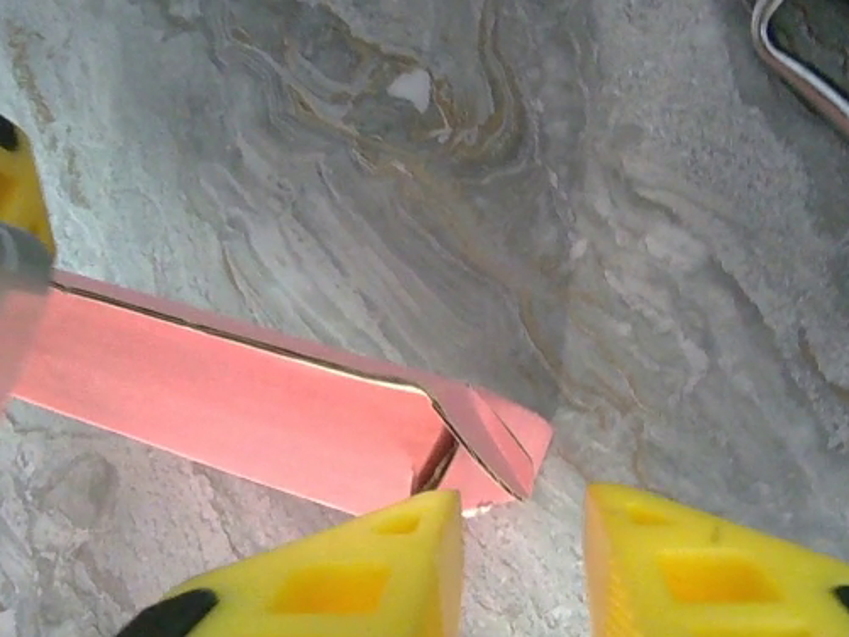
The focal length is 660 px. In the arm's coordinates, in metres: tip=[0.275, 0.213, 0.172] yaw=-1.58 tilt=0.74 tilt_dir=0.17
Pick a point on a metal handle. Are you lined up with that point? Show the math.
Metal handle: pixel (807, 82)
Spot straight below the gripper: (592, 485)
Error right in the picture ~ 0.091 m
Error up in the picture ~ 0.148 m
Picture right, in the arm's axes = (cos(yaw), sin(yaw)) = (cos(-1.58), sin(-1.58)) = (-0.009, -1.000)
Picture up, in the arm's axes = (-sin(yaw), cos(yaw)) = (1.000, -0.009)
Move = error right * picture right + error up * picture up = 0.091 * (-0.009, -1.000) + 0.148 * (1.000, -0.009) = (0.147, -0.092) m
Goal = tip + move = (0.275, 0.213) + (0.147, -0.092) = (0.422, 0.121) m
Distance to move = sqrt(0.147**2 + (-0.092)**2) = 0.173 m
Lined up (within 0.02 m)? 0.173 >= 0.02, so no
